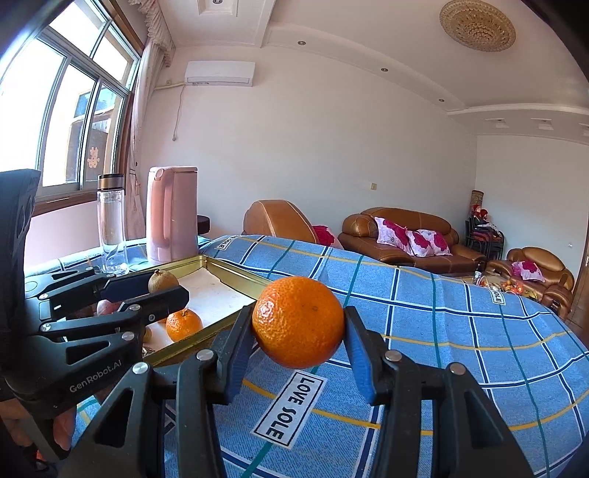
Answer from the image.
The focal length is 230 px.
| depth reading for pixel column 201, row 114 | 6.7 feet |
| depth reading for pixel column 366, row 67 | 7.2 feet |
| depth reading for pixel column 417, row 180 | 9.7 feet |
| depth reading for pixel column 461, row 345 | 0.8 feet |
